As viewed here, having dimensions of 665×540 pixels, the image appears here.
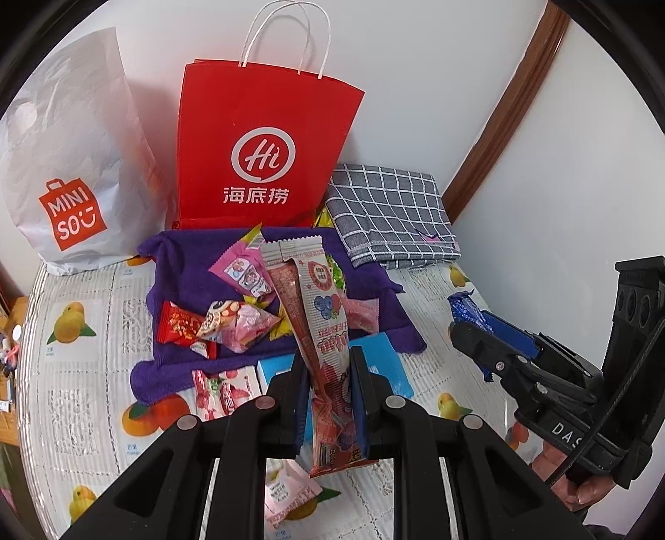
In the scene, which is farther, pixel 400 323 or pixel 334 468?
pixel 400 323

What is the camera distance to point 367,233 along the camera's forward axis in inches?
16.49

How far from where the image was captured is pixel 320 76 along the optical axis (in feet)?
0.744

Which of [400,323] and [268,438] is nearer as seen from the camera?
[268,438]

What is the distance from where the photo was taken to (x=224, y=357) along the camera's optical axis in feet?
0.877

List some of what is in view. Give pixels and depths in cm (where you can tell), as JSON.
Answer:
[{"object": "long pink-and-white snack stick", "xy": [320, 299], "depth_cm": 10.0}, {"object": "white Miniso bag", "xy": [70, 165]}, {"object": "folded grey checked cloth", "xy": [390, 207], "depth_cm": 50.9}, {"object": "purple towel", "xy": [182, 266], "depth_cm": 32.0}, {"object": "red paper bag", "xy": [266, 145], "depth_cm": 28.0}]

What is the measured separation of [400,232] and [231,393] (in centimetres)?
39.8

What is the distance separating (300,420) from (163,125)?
428 mm

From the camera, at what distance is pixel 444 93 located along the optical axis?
15.34 inches

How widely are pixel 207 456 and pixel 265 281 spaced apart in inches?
9.83

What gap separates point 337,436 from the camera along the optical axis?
0.098 meters

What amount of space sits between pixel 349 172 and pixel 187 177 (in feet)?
1.056

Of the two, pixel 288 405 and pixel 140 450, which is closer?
pixel 288 405

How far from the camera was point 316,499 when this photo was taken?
200mm

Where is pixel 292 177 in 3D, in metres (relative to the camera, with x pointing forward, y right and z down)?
(0.336, -0.049, -0.158)

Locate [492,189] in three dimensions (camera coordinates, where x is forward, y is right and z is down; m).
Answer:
(0.567, 0.463, -0.279)

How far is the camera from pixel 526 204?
48.7 cm

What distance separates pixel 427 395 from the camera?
1.063 ft
